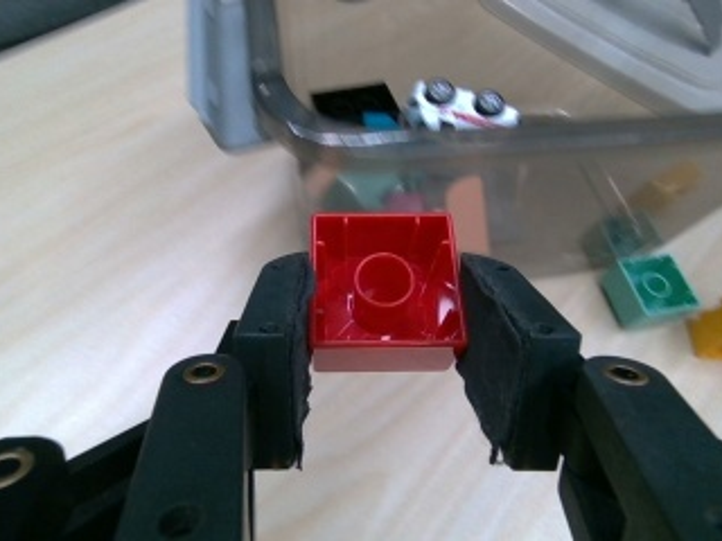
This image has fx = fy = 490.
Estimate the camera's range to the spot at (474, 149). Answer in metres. 0.140 metres
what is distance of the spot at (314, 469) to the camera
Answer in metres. 0.214 metres
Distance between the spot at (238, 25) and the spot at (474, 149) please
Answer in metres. 0.113 metres
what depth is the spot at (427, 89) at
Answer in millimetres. 272 millimetres
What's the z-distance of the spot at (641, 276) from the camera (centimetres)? 26.6 centimetres
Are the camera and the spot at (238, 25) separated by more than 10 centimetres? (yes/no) Yes
